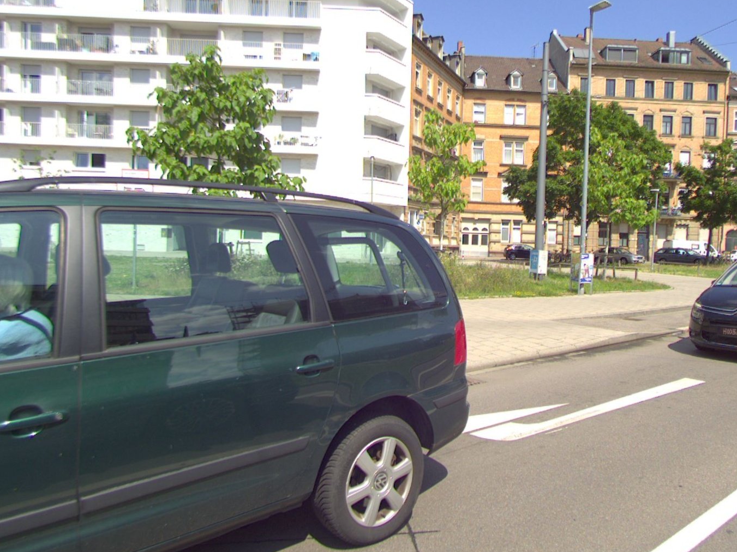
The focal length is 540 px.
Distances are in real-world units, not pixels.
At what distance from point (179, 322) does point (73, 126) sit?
40.6 meters

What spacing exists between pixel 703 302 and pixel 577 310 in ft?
14.6

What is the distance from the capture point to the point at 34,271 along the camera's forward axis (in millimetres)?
2160

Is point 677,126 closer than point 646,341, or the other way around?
point 646,341

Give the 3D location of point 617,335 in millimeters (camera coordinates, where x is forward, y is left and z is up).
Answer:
(9232, -4357, -1011)

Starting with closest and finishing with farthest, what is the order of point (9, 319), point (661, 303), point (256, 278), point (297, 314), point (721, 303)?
1. point (9, 319)
2. point (256, 278)
3. point (297, 314)
4. point (721, 303)
5. point (661, 303)

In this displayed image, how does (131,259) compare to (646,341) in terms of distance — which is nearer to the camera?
(131,259)

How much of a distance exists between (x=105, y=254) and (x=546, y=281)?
18769 millimetres

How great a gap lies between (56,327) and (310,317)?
1658mm

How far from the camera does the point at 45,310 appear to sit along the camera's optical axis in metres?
2.10

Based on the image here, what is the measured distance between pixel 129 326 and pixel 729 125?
6178cm

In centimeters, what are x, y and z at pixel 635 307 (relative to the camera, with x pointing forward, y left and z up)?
(1364, -693, -79)

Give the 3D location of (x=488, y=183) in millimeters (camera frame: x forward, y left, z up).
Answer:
(51674, -11718, 8603)

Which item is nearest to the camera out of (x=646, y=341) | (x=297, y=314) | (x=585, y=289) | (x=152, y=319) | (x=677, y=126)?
(x=152, y=319)

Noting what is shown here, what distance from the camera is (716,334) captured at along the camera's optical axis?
7763 mm

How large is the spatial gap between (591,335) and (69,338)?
316 inches

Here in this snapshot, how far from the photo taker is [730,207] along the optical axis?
118ft

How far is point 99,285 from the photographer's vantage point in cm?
205

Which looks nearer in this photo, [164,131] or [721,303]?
[721,303]

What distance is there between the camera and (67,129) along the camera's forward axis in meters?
37.7

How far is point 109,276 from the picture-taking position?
218cm

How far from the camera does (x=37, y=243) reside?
3158 mm

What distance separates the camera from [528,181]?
118ft
